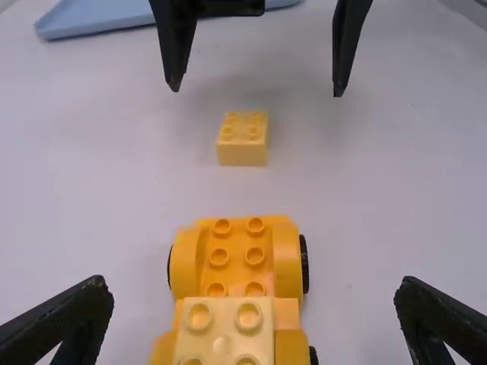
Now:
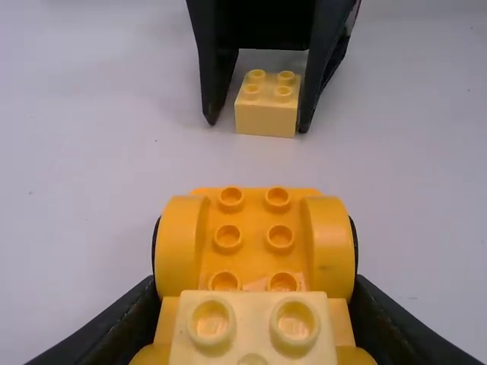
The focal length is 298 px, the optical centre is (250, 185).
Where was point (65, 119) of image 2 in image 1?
[85, 169]
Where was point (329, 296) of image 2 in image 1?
[281, 297]
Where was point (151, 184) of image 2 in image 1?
[158, 219]
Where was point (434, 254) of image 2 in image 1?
[370, 256]
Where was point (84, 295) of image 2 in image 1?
[118, 308]
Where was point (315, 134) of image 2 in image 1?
[284, 164]
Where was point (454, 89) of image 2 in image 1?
[401, 110]
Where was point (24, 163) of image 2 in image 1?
[59, 209]
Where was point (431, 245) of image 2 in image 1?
[369, 249]
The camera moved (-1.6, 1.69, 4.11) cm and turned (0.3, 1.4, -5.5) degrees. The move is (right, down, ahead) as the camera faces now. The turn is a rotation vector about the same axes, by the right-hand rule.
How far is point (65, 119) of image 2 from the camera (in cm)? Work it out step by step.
Match in image 1: (85, 169)
Lens distortion: small
With the camera's turn undone = (85, 169) rotated by (-0.3, -1.4, 5.5) degrees = (78, 154)
Parallax in y = 154 − 119 = 35 px
Pixels from centre = 154 − 185 = -31 px
Depth = (focal length × move down − pixels from centre × move ahead) ÷ parallax = (298 × 1.69 − (-31) × 4.11) ÷ 35 = (503.62 − (-127.41)) ÷ 35 = 631.03 ÷ 35 = 18.0 cm
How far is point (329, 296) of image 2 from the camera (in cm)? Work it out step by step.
Match in image 1: (281, 297)
Lens distortion: small
With the camera's turn undone = (281, 297) rotated by (-0.3, -1.4, 5.5) degrees = (263, 301)
Parallax in x = 263 − 329 = -66 px
Pixels from centre = 263 − 250 = 13 px
Depth = (focal length × move right − pixels from centre × move ahead) ÷ parallax = (298 × (-1.6) − 13 × 4.11) ÷ (-66) = (-476.8 − 53.43) ÷ (-66) = -530.23 ÷ (-66) = 8.0 cm
